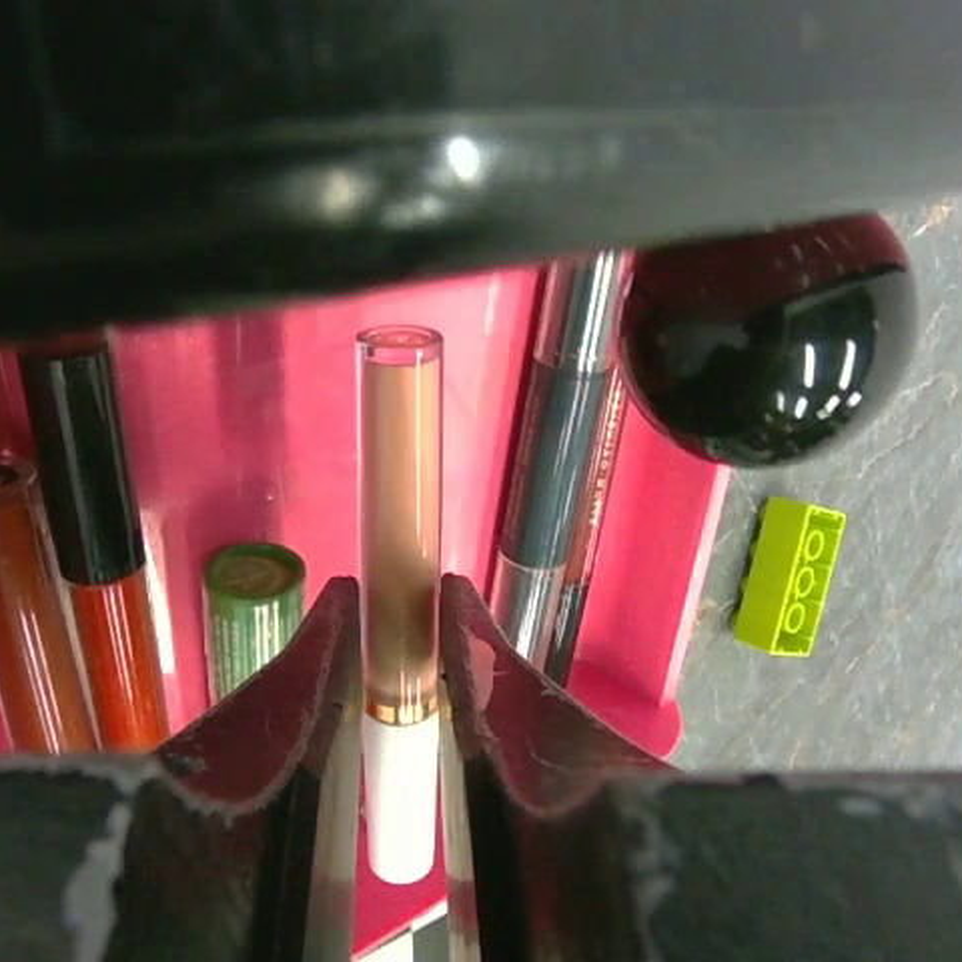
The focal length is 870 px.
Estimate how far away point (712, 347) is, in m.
0.09
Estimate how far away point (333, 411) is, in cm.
16.6
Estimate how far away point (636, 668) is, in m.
0.24
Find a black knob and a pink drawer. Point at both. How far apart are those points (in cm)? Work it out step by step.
Black knob: pixel (770, 315), depth ≈ 8.3 cm
Pink drawer: pixel (235, 381), depth ≈ 15.1 cm
Offset in the image plane ≈ 6.5 cm
Depth offset = 15.1 - 8.3 = 6.8 cm
Straight-line distance = sqrt(offset in the image plane^2 + depth offset^2) = sqrt(6.5^2 + 6.8^2) = 9.4 cm
